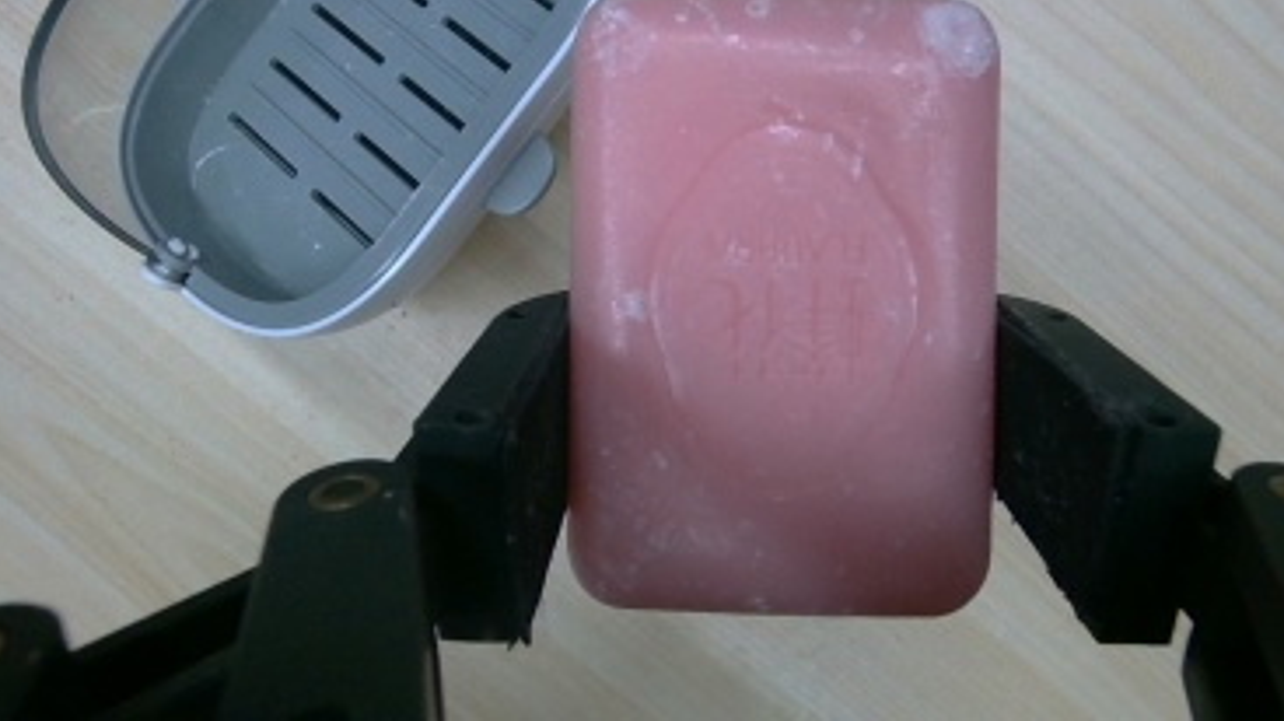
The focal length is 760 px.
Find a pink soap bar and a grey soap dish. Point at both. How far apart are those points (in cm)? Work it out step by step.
Pink soap bar: at (781, 281), depth ~ 8.5 cm
Grey soap dish: at (299, 71), depth ~ 17.8 cm
Offset in the image plane ~ 11.7 cm
Depth offset = 17.8 - 8.5 = 9.3 cm
Distance = sqrt(offset in the image plane**2 + depth offset**2) = sqrt(11.7**2 + 9.3**2) = 14.9 cm
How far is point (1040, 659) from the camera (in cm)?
21.6
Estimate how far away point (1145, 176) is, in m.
0.209
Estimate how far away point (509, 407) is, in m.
0.072
